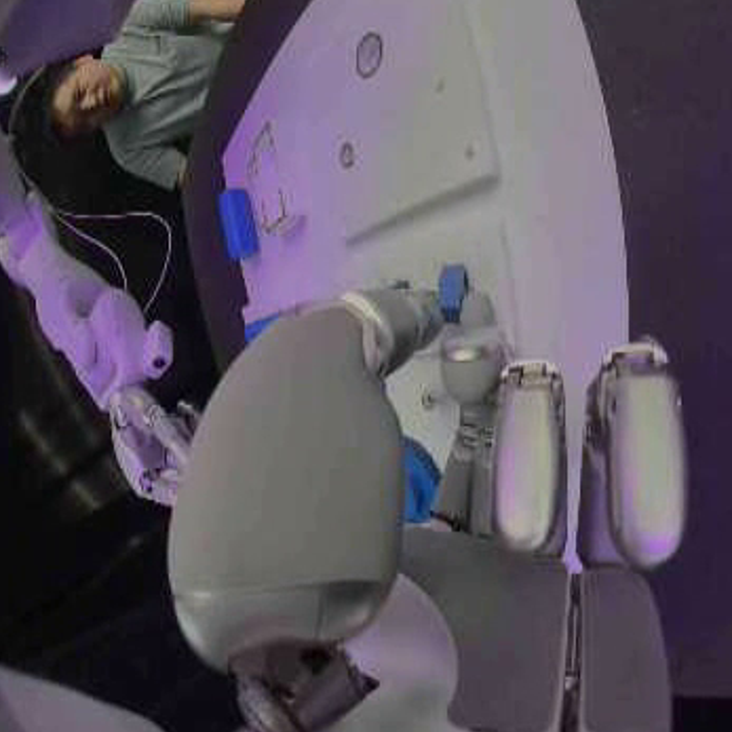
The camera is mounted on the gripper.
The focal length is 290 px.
Pixel (625, 91): less than 0.03m from camera?
(a) Yes (b) No
=> (b) No
Verify: pixel (420, 391) has smaller depth from the camera than pixel (401, 256).
(a) No (b) Yes
=> (a) No
How much farther from the camera is pixel (340, 72) than pixel (454, 53)?
(a) 0.024m (b) 0.050m (c) 0.012m
=> (b) 0.050m
Depth comparison between pixel (600, 241) and pixel (397, 117): which is farther?
(a) pixel (397, 117) (b) pixel (600, 241)
=> (a) pixel (397, 117)
